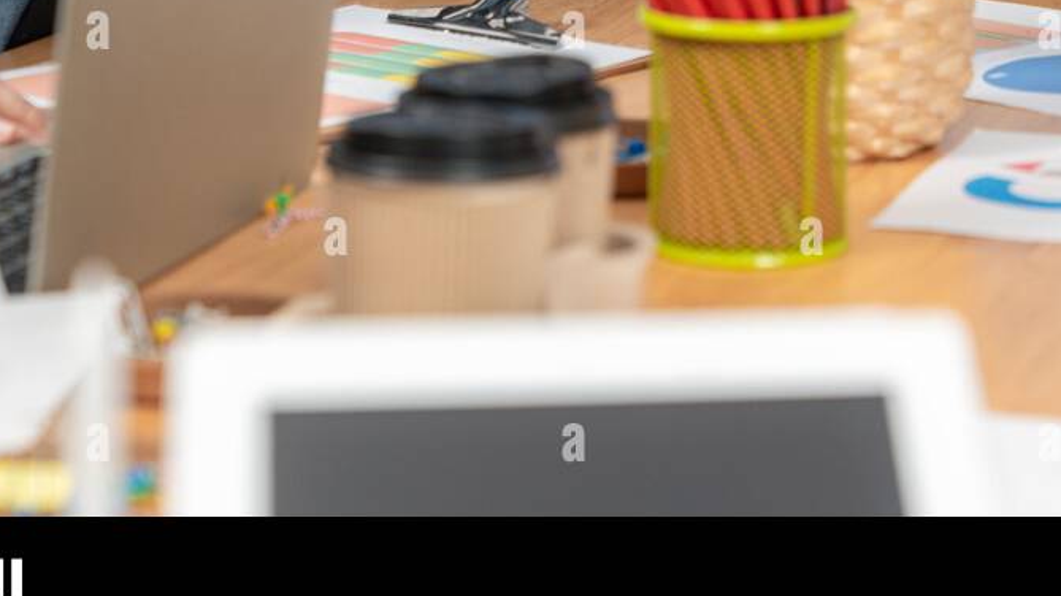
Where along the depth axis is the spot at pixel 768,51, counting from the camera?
about 4.3 feet

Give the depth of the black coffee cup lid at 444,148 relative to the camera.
about 3.8 feet

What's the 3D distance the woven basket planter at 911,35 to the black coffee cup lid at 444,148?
about 1.2 feet

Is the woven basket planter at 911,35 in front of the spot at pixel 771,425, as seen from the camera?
nope

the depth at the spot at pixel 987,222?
about 4.6 feet

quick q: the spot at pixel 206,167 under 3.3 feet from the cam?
nope

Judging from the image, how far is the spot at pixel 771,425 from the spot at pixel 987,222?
about 1.2 feet

